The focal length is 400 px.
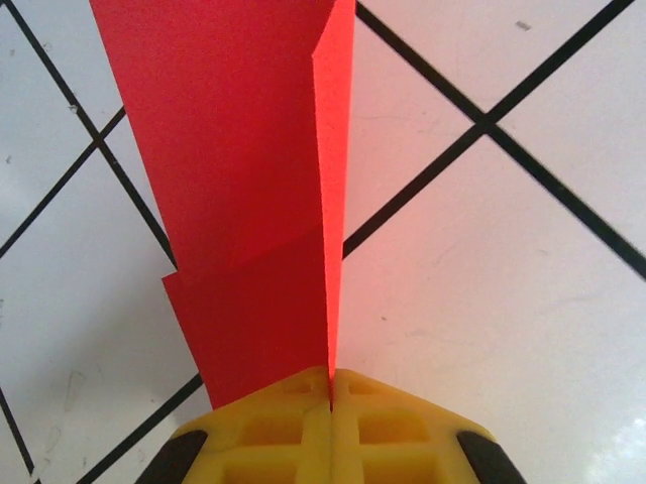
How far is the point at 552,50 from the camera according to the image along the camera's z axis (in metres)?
0.103

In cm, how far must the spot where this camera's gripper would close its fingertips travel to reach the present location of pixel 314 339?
2.4

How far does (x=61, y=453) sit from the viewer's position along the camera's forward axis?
147 mm

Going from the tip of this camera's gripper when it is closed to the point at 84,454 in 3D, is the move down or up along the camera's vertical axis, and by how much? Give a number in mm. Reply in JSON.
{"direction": "down", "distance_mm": 42}

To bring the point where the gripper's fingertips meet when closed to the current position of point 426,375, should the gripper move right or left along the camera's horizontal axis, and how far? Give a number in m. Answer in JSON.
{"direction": "right", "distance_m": 0.027}

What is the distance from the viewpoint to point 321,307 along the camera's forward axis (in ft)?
0.382

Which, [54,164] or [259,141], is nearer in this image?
[259,141]

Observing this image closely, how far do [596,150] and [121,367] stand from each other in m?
0.161

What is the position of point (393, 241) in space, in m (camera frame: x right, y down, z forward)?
(0.020, -0.001, 0.113)

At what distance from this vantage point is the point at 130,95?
14.0cm

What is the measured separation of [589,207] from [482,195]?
0.082 feet

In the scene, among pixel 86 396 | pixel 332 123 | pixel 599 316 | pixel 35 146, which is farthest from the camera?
pixel 35 146

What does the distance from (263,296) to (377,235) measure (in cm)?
3.9

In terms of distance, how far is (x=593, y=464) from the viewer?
0.300 feet

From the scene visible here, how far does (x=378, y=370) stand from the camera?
0.111m

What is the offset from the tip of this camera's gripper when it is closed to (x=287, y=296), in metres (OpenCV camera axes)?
(-0.012, -0.018, 0.027)

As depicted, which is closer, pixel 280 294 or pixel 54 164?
pixel 280 294

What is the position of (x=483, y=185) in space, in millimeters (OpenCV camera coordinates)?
(43, -16, 106)

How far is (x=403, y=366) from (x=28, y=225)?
16.1 cm

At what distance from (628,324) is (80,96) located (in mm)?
201

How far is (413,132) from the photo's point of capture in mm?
114

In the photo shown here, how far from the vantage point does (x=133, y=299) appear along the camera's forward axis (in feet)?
0.467

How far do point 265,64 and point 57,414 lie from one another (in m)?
0.149

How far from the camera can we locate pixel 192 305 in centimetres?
13.3

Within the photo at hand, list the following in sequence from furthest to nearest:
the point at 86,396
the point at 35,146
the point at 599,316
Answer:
the point at 35,146
the point at 86,396
the point at 599,316

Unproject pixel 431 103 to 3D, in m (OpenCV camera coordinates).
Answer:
(0.031, -0.040, 0.113)

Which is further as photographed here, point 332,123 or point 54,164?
point 54,164
